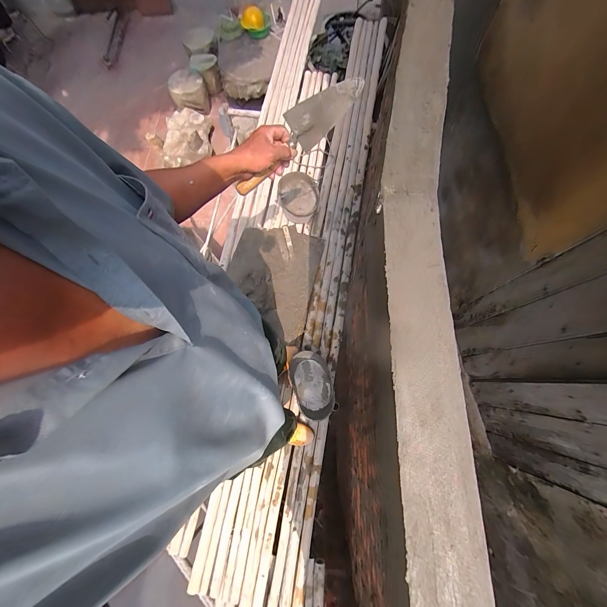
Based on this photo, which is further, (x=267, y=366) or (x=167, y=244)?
(x=267, y=366)

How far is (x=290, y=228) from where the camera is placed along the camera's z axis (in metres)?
1.648

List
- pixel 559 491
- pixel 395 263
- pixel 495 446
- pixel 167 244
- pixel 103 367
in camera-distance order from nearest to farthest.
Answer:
pixel 103 367, pixel 167 244, pixel 395 263, pixel 559 491, pixel 495 446

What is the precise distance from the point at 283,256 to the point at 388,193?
1061 mm

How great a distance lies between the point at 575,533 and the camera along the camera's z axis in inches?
41.69

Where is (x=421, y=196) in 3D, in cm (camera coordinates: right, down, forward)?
(24.0, -21.7, 55.4)

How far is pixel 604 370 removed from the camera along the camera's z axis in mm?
829

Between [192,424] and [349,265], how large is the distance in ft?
4.657

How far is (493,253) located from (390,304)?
1.097 metres

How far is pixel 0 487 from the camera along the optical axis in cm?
13.2

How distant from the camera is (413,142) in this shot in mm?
617

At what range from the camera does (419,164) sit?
23.11 inches

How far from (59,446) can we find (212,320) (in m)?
0.168

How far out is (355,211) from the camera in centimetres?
172.8

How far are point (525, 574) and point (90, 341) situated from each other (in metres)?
2.273

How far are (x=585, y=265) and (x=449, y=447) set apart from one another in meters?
0.855

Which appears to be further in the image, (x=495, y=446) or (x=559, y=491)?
(x=495, y=446)

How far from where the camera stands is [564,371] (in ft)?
3.182

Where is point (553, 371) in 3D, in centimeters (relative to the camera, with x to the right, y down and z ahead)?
(93.1, 25.3, 101.8)

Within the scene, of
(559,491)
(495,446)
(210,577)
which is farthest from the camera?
(495,446)

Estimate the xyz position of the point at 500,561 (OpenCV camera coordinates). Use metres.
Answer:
(1.132, 1.483, 1.569)

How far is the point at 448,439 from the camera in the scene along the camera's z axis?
433 millimetres

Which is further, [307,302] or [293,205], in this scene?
[293,205]
